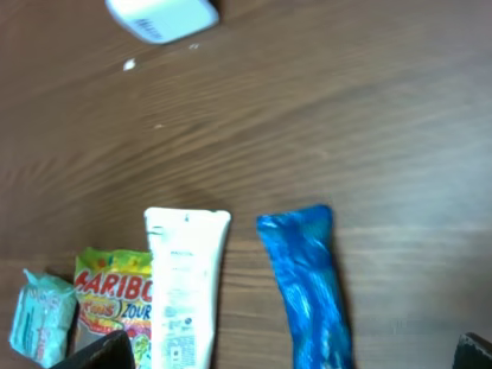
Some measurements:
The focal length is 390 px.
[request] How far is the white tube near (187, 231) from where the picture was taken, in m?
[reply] Around 0.358 m.
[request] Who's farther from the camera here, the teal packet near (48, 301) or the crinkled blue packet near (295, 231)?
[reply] The teal packet.
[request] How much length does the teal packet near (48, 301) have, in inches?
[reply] Around 4.0 in.
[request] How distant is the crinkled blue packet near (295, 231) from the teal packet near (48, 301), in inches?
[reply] Around 12.5 in.
